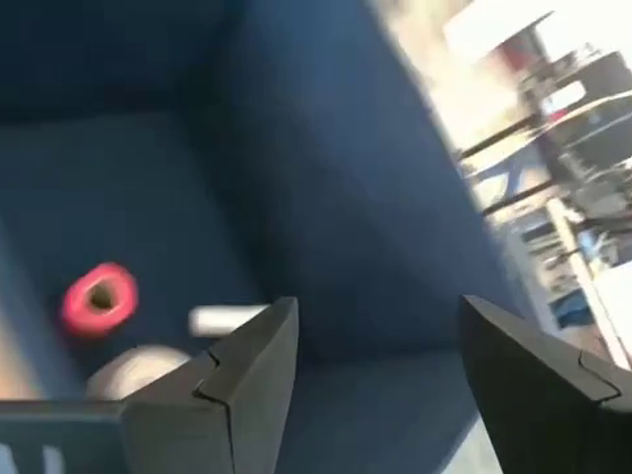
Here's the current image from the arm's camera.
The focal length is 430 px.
Q1. Distance of the spot at pixel (x=221, y=115) relative to the spot at pixel (x=593, y=34), in mm? Roughly is fine.
A1. ~3329 millimeters.

Q2. Estimate the extra distance from the camera to the spot at pixel (x=548, y=224) compared with the spot at pixel (x=200, y=158). Use mm. Roughly is fine.
A2. ~2202 millimeters.

Q3. Of the spot at pixel (x=502, y=396) and the spot at pixel (x=573, y=315), which sits deeper in the scene?
A3. The spot at pixel (x=573, y=315).

Q4. How far is it from the spot at pixel (x=123, y=315) over to the spot at pixel (x=200, y=158), in mm? Roughly is fine.
A4. ~196 millimeters.

Q5. which is deeper the spot at pixel (x=221, y=115) or the spot at pixel (x=593, y=34)
A5. The spot at pixel (x=593, y=34).

Q6. Please report the distance between the lens and the spot at pixel (x=123, y=315). Use mm. Roughly is fine.
A6. ~389 millimeters.

Q7. How much distance lies between the spot at pixel (x=573, y=315) and the spot at pixel (x=548, y=224), point to point, in mm? Roughly is fine.
A7. ~594 millimeters.

